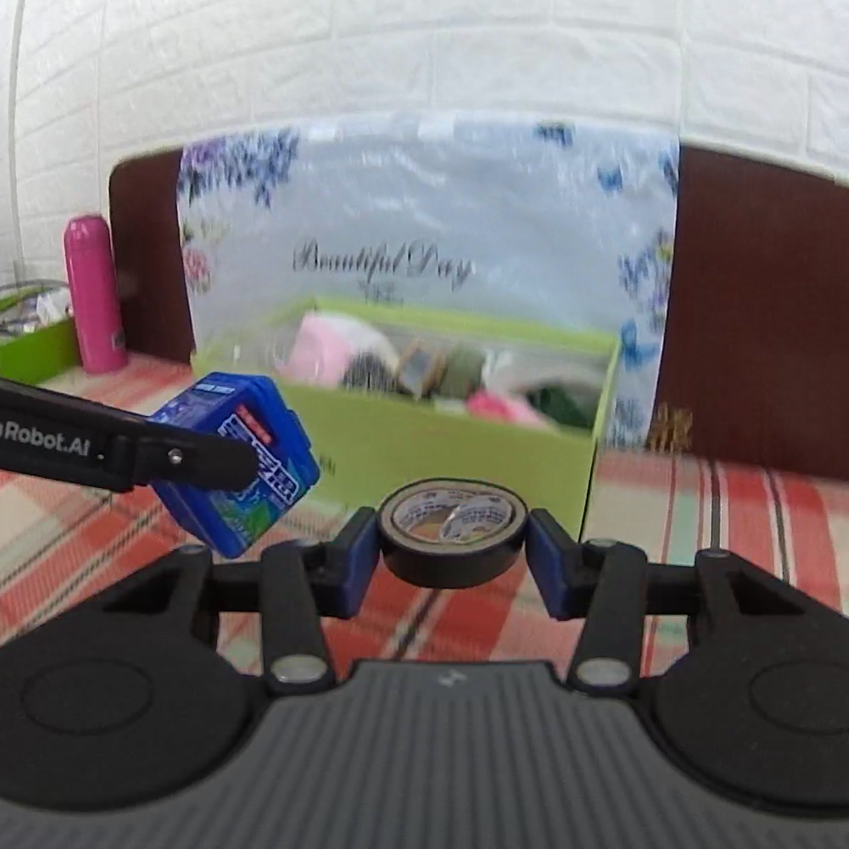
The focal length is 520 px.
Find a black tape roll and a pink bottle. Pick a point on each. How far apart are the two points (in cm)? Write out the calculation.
Black tape roll: at (447, 532), depth ≈ 13.0 cm
Pink bottle: at (90, 264), depth ≈ 49.4 cm
Difference in the image plane ≈ 46.9 cm
Depth difference = 49.4 − 13.0 = 36.4 cm
Straight-line distance = √(difference in the image plane² + depth difference²) = √(46.9² + 36.4²) = 59.4 cm
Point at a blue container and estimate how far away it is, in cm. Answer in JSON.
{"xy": [233, 405], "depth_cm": 17.4}
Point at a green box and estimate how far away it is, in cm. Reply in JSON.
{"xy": [373, 443], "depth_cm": 29.9}
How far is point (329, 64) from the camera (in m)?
0.393
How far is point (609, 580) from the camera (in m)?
0.081
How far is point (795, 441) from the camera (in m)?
0.357
